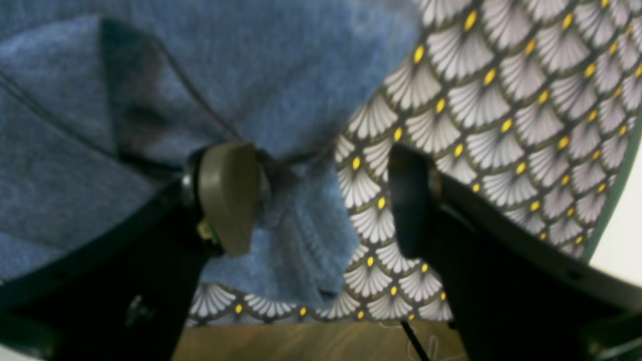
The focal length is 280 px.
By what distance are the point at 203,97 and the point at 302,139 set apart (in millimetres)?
41

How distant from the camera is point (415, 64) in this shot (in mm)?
133

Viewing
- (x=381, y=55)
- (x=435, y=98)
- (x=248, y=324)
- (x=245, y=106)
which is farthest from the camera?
(x=248, y=324)

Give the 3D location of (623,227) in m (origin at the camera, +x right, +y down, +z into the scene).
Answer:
(0.221, 0.034, 0.197)

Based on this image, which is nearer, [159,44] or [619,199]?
[159,44]

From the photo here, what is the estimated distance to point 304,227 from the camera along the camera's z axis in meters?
0.148

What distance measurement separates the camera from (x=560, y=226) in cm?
18.3

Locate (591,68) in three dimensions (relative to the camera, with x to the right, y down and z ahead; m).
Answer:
(0.148, -0.062, 0.148)

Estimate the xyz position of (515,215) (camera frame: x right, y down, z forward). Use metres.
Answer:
(0.122, 0.022, 0.172)

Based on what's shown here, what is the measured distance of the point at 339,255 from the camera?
0.517ft

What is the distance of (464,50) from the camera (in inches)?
5.28

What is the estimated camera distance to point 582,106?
0.507 feet

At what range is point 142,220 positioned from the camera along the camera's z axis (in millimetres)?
69

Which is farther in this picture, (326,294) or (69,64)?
(326,294)

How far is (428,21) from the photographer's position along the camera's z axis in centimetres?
12.7

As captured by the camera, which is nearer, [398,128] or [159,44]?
[159,44]

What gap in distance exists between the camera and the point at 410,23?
76 millimetres

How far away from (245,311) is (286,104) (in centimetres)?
12.7

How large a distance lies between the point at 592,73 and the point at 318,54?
16.5 cm

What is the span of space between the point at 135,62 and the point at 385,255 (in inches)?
6.13

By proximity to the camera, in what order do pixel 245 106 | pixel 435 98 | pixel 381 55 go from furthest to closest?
pixel 435 98
pixel 245 106
pixel 381 55

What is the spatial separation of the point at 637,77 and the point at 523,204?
97 mm

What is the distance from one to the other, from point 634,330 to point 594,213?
198 millimetres
